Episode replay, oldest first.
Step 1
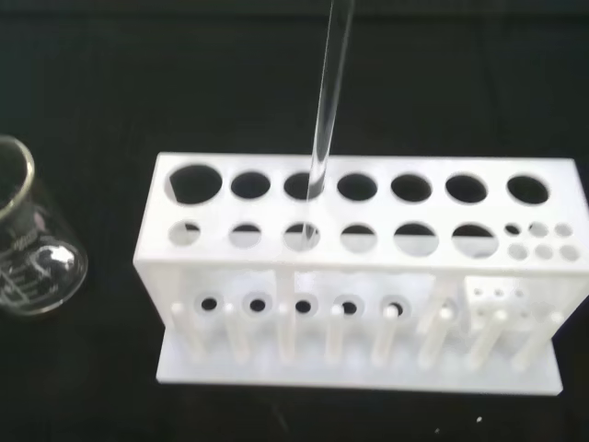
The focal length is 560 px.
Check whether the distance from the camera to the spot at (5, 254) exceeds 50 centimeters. no
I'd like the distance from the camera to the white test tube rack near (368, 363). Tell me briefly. Roughly 32.7 centimeters.
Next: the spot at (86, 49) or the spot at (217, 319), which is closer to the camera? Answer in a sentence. That's the spot at (217, 319).
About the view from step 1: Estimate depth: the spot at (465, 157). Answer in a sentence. It's roughly 42.2 centimeters from the lens.
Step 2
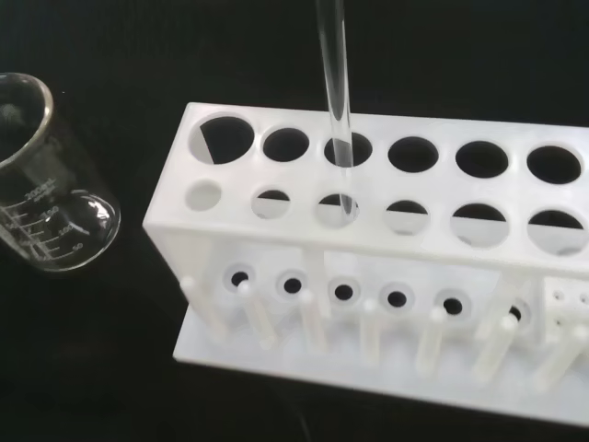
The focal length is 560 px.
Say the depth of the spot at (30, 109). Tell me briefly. About 30.1 centimeters.
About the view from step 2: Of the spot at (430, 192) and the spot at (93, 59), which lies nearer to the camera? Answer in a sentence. That would be the spot at (430, 192).
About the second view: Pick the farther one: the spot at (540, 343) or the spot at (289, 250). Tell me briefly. The spot at (289, 250).
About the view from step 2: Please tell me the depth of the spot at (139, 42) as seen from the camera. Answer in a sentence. It's 43.5 centimeters away.
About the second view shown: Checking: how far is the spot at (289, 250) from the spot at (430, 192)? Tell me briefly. Just about 10.9 centimeters.
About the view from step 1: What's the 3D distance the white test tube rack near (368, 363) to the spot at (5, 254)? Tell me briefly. Roughly 20.8 centimeters.
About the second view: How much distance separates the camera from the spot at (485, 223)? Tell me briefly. About 31.9 centimeters.
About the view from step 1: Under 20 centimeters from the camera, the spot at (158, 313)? no
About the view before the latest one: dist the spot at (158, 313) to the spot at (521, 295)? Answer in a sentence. They're about 21.8 centimeters apart.
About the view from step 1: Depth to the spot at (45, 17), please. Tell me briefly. Roughly 52.4 centimeters from the viewpoint.
